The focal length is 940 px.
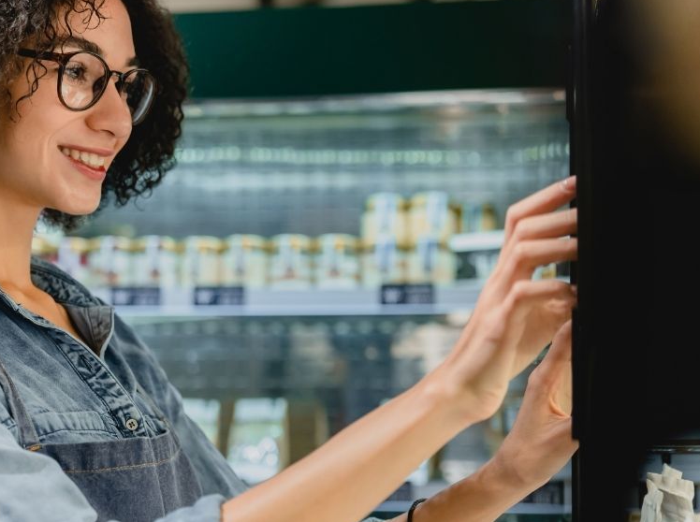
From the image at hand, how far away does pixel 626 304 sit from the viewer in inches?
40.2

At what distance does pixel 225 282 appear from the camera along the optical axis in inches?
91.4

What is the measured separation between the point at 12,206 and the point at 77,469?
13.9 inches

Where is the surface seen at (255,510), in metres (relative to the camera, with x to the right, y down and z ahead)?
(-0.09, 0.24, 0.88)

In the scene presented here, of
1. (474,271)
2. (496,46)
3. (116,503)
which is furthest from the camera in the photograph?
(474,271)

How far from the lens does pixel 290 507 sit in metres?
0.88

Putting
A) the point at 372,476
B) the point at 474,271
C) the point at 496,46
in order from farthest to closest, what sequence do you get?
the point at 474,271, the point at 496,46, the point at 372,476

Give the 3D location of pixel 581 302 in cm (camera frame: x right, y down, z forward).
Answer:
(24, 4, 99)

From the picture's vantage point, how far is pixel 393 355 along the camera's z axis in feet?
7.90

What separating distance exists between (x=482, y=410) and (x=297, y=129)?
65.4 inches

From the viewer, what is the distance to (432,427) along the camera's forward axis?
932mm

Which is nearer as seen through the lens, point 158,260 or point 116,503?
point 116,503

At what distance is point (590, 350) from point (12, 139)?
0.71 metres

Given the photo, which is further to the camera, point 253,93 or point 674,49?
point 253,93

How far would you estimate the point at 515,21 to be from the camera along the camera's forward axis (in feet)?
6.39

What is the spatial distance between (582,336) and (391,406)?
0.22 metres

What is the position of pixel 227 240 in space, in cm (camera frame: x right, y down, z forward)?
(-31, -5, 238)

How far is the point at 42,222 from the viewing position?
1.74 meters

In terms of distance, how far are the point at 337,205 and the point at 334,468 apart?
5.41 feet

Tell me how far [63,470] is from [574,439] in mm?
569

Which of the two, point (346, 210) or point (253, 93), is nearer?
point (253, 93)

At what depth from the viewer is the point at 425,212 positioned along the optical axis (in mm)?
2339

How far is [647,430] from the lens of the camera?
1071 mm
